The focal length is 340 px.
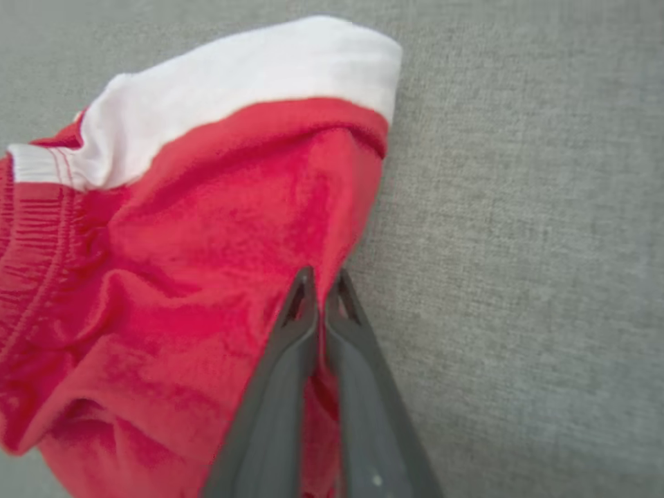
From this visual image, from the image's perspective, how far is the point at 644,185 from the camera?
10.2 cm

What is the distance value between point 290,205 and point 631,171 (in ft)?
0.341

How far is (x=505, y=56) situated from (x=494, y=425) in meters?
0.123

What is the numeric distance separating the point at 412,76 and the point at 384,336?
98 mm

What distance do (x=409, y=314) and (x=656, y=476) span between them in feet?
0.237

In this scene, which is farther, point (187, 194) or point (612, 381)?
point (187, 194)

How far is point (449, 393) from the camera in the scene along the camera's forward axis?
10.3cm

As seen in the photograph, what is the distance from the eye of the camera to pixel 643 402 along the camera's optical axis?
9.0cm

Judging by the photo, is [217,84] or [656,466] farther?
[217,84]

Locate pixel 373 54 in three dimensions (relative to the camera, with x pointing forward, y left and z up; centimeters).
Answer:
(11.0, -1.3, 6.3)

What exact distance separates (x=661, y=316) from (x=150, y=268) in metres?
0.163

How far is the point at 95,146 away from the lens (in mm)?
128

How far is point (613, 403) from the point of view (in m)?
0.092

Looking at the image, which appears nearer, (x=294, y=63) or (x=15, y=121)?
(x=294, y=63)

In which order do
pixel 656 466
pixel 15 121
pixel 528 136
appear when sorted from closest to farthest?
pixel 656 466 → pixel 528 136 → pixel 15 121

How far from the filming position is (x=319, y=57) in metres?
0.109

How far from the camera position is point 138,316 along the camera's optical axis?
12.4 cm

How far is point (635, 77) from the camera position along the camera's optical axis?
111mm

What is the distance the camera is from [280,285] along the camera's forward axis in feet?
0.384

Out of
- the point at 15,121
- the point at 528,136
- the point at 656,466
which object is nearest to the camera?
the point at 656,466

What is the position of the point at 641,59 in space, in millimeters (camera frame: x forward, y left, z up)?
(112, -101, 61)

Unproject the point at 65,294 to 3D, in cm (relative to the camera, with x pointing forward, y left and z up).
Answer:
(12.3, 10.2, -1.8)

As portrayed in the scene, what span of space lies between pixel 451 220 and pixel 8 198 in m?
0.165
